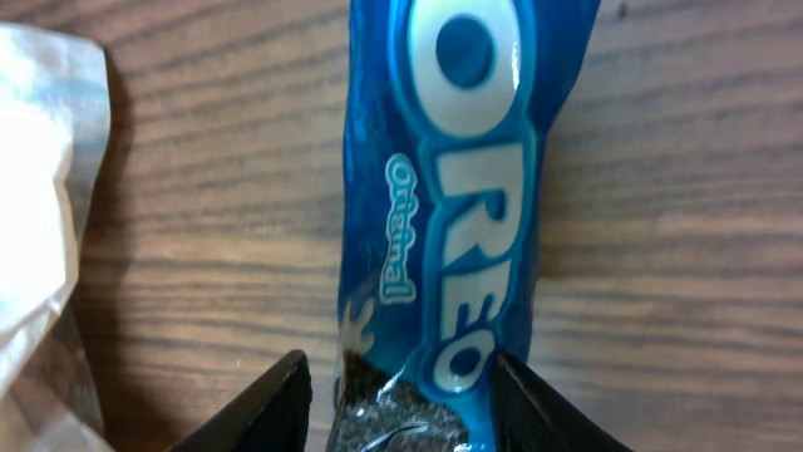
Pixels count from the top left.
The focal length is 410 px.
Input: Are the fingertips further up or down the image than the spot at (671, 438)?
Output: Up.
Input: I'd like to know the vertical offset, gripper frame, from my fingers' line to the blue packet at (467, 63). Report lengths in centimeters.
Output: Up: 6.7 cm.
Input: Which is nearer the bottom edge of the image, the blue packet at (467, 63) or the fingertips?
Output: The fingertips.
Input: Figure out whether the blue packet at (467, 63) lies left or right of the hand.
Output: Right.
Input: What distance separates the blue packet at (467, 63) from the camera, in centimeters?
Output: 7.2 cm.
